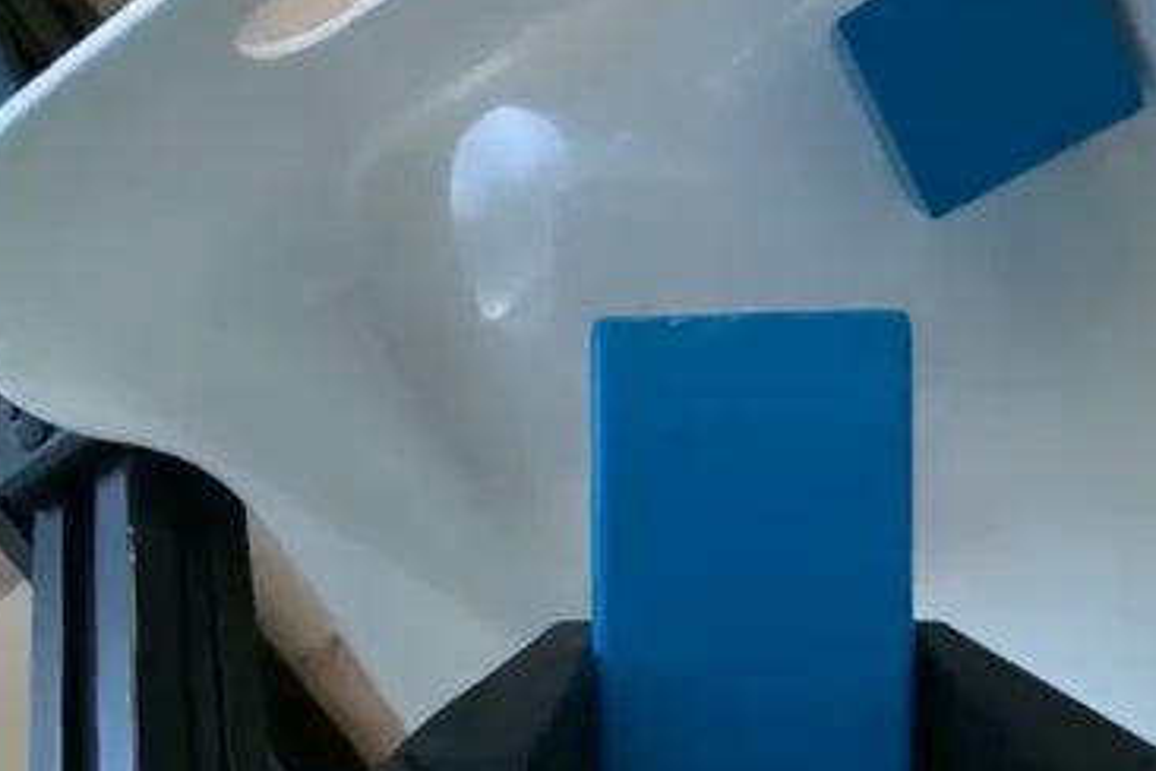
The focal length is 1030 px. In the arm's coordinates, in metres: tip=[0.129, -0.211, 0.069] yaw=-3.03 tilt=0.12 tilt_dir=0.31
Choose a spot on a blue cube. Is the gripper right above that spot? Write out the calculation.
Blue cube: pixel (990, 48)
Where the gripper would land: (758, 674)
Gap right in the image ≈ 0.027 m
Gap up in the image ≈ 0.063 m
Image right, in the arm's axes = (cos(yaw), sin(yaw)) = (cos(-3.03), sin(-3.03)) = (-0.994, -0.111)
Image up, in the arm's axes = (-sin(yaw), cos(yaw)) = (0.111, -0.994)
Move = gap right * image right + gap up * image up = 0.027 * (-0.994, -0.111) + 0.063 * (0.111, -0.994) = (-0.020, -0.066) m
Goal = tip + move = (0.129, -0.211) + (-0.020, -0.066) = (0.109, -0.277) m
Distance to move = sqrt((-0.020)^2 + (-0.066)^2) = 0.069 m
Lined up (within 0.02 m)? 0.069 >= 0.02, so no
